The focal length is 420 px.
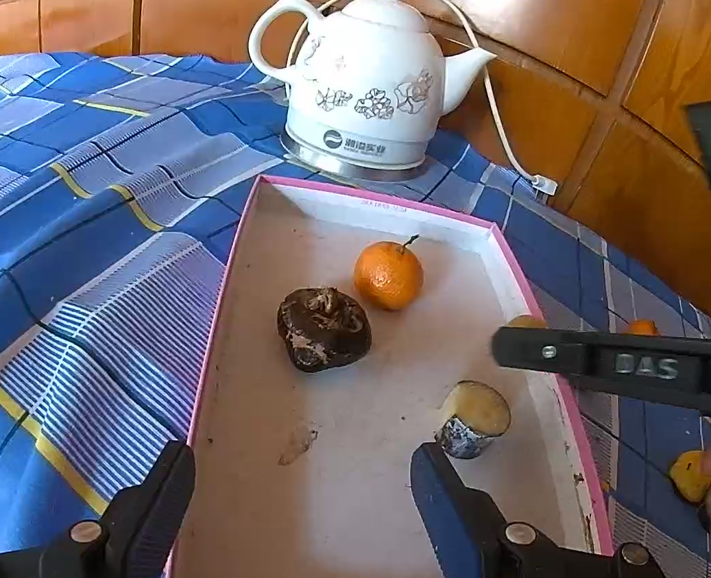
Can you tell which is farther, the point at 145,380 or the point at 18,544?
the point at 145,380

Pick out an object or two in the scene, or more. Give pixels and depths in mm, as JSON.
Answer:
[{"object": "white kettle", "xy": [367, 79], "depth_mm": 332}, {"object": "dark fruit", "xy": [322, 329], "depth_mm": 201}, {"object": "pink-rimmed tray", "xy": [214, 339], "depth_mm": 181}]

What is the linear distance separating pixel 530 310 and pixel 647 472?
0.152 metres

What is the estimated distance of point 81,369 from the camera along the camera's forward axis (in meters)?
0.158

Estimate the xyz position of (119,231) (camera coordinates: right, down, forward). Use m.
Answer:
(-0.156, -0.043, 0.250)

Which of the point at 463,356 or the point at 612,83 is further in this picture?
the point at 612,83

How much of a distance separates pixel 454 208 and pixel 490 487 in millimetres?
273

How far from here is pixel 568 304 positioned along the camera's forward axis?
13.22 inches

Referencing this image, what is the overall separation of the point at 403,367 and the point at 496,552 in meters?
0.160

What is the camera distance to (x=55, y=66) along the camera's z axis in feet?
1.719

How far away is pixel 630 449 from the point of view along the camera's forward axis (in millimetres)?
238

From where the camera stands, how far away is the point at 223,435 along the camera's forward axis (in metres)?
0.171

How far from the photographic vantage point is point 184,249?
0.243 metres

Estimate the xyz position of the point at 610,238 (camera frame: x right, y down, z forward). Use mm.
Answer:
(355, -79, 507)

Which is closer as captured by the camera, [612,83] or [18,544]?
[18,544]

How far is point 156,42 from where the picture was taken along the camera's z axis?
2.009 feet

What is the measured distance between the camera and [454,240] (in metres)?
0.331

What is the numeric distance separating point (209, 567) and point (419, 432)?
0.386 feet
